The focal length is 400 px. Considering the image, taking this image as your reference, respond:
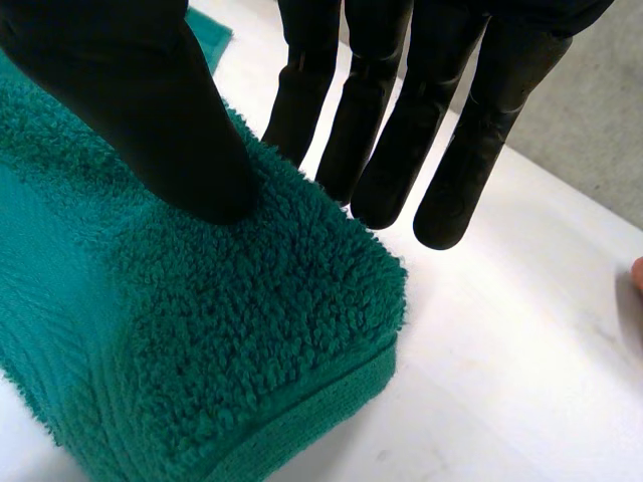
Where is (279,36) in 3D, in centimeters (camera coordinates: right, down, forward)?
(-5.4, -28.3, 55.4)

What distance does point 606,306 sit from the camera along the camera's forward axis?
31.9cm

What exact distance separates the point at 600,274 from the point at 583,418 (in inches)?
8.26

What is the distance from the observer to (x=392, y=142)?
0.13m

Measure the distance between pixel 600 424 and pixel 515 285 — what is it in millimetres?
100

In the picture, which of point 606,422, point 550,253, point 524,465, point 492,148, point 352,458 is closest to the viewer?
point 492,148

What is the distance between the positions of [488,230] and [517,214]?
83 millimetres

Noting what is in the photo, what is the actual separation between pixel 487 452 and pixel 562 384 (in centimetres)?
8.6

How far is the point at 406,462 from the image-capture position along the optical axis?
15.0 cm

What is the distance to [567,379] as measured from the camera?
0.23 m

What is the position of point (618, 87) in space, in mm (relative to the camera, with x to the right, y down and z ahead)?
(407, -203, 531)

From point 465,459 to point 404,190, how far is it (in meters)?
0.12

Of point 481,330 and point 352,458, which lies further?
point 481,330

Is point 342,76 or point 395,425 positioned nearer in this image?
point 395,425

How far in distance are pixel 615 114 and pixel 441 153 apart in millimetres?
301

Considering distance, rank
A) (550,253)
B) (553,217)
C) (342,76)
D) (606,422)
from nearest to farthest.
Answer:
(606,422), (550,253), (553,217), (342,76)

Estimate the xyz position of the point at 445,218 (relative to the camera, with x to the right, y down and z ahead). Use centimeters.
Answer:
(3.7, -0.6, 11.6)

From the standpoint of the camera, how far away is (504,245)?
32.9 cm

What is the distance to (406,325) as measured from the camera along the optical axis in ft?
0.68

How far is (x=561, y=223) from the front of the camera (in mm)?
434

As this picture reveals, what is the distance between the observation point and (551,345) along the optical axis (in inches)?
9.68

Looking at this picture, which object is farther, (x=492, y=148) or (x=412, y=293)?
(x=412, y=293)

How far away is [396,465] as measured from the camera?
0.15m
